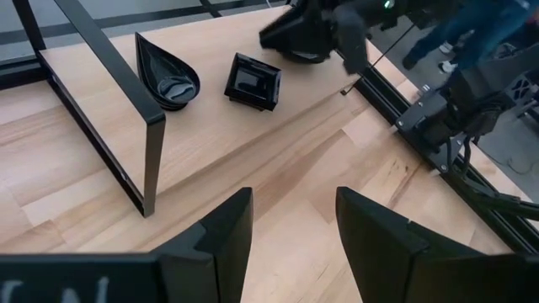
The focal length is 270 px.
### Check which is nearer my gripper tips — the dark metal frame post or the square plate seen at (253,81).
The closer one is the dark metal frame post.

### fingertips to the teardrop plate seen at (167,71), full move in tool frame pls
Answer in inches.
It's 4.9 inches left, 1.6 inches up and 8.4 inches forward.

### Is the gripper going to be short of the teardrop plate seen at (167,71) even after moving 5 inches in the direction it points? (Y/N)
Y.

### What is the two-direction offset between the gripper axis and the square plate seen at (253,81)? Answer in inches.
In the tool frame, pointing the fingers straight at the square plate seen at (253,81) calls for a shift of 1.3 inches left and 1.0 inches up.

